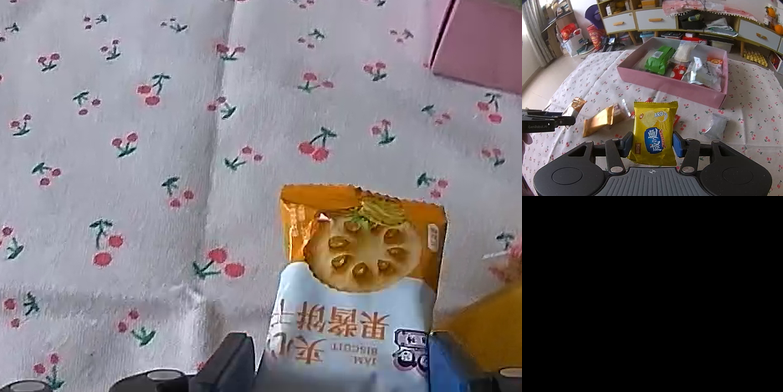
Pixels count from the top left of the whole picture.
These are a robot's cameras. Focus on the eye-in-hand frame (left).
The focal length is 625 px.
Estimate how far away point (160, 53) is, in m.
0.27
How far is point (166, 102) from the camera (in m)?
0.26
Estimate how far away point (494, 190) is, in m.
0.25
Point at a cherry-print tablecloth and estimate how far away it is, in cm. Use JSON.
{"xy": [51, 101], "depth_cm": 24.8}
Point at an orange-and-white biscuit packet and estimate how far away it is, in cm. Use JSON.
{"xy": [357, 319], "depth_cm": 15.3}
